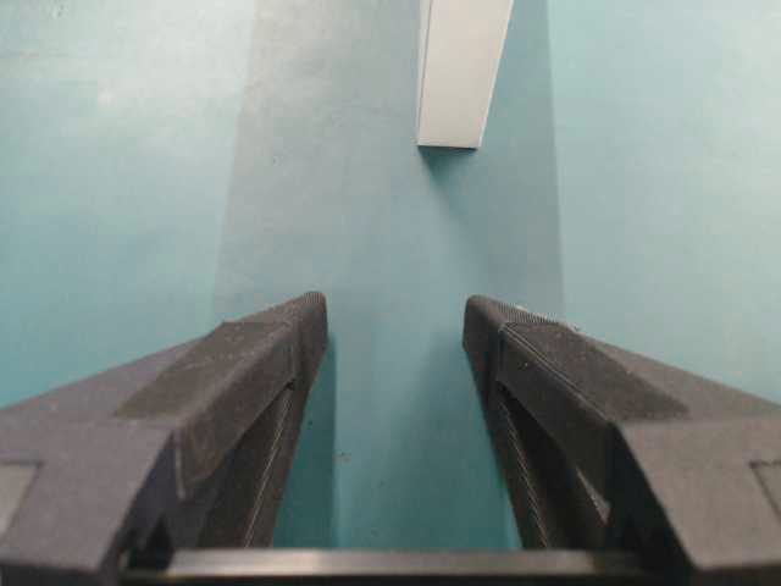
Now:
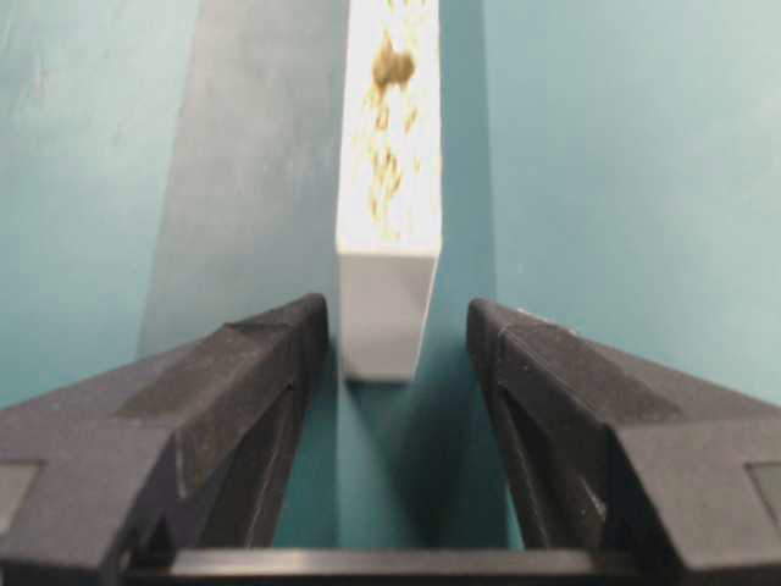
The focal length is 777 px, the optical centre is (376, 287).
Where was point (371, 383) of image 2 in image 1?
[441, 151]
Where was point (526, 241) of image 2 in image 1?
[576, 40]
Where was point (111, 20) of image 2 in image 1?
out of view
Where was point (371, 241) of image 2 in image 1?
out of view
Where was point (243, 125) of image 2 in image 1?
out of view
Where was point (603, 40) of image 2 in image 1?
out of view
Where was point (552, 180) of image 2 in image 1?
out of view
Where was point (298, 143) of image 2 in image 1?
out of view
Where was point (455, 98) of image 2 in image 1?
out of view
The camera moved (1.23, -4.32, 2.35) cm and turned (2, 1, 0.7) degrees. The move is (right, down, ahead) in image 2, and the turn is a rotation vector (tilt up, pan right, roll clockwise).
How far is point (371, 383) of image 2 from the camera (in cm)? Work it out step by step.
In image 1: (441, 151)
Lens distortion: small
With the camera's turn undone = (441, 151) rotated by (-2, -1, -0.7) degrees = (426, 178)
Disparity in y = 178 - 383 = -205 px
Pixels from centre = 178 - 287 = -109 px
Depth = (focal length × move down - pixels from centre × move ahead) / disparity = (777 × (-4.32) - (-109) × 2.35) / (-205) = (-3356.64 - (-256.15)) / (-205) = -3100.49 / (-205) = 15.1 cm
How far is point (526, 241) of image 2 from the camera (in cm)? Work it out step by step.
In image 1: (576, 40)
Lens distortion: small
With the camera's turn undone = (576, 40) rotated by (-2, -1, -0.7) degrees = (557, 68)
Disparity in y = 68 - 241 = -173 px
Pixels from centre = 68 - 287 = -219 px
Depth = (focal length × move down - pixels from centre × move ahead) / disparity = (777 × (-4.32) - (-219) × 2.35) / (-173) = (-3356.64 - (-514.65)) / (-173) = -2841.99 / (-173) = 16.4 cm
